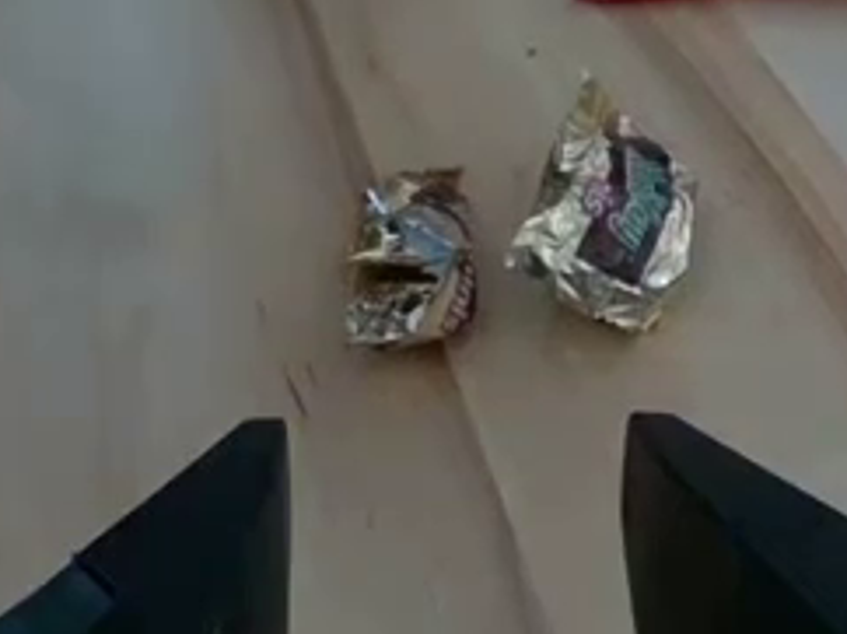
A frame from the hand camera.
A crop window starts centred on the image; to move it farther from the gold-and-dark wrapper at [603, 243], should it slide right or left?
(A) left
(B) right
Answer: A
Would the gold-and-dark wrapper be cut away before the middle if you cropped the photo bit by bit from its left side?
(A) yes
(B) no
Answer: B
